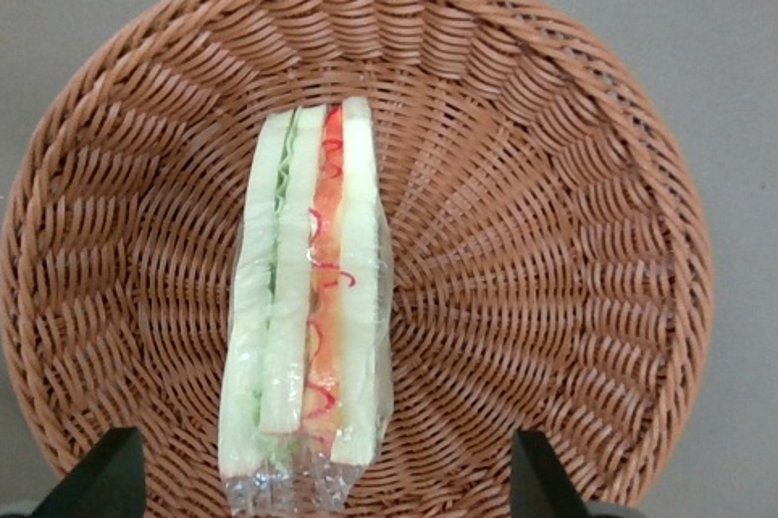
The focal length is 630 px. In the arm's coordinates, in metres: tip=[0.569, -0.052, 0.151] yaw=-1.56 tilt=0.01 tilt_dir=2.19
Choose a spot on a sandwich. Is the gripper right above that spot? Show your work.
Sandwich: at (307, 304)
Spot straight below the gripper: (339, 393)
Error right in the picture ≈ -0.012 m
Error up in the picture ≈ 0.023 m
Picture right, in the arm's axes = (cos(yaw), sin(yaw)) = (cos(-1.56), sin(-1.56)) = (0.011, -1.000)
Picture up, in the arm's axes = (-sin(yaw), cos(yaw)) = (1.000, 0.011)
Move = error right × picture right + error up × picture up = -0.012 × (0.011, -1.000) + 0.023 × (1.000, 0.011) = (0.023, 0.012) m
Goal = tip + move = (0.569, -0.052) + (0.023, 0.012) = (0.592, -0.040) m
Distance to move = √(0.023² + 0.012²) = 0.026 m
Lined up (within 0.02 m)? 0.026 ≥ 0.02, so no
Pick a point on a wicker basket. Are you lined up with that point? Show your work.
Wicker basket: at (552, 263)
Spot straight below the gripper: (339, 393)
Error right in the picture ≈ 0.094 m
Error up in the picture ≈ 0.017 m
Picture right, in the arm's axes = (cos(yaw), sin(yaw)) = (cos(-1.56), sin(-1.56)) = (0.011, -1.000)
Picture up, in the arm's axes = (-sin(yaw), cos(yaw)) = (1.000, 0.011)
Move = error right × picture right + error up × picture up = 0.094 × (0.011, -1.000) + 0.017 × (1.000, 0.011) = (0.018, -0.094) m
Goal = tip + move = (0.569, -0.052) + (0.018, -0.094) = (0.587, -0.146) m
Distance to move = √(0.018² + (-0.094)²) = 0.096 m
Lined up (within 0.02 m)? 0.096 ≥ 0.02, so no
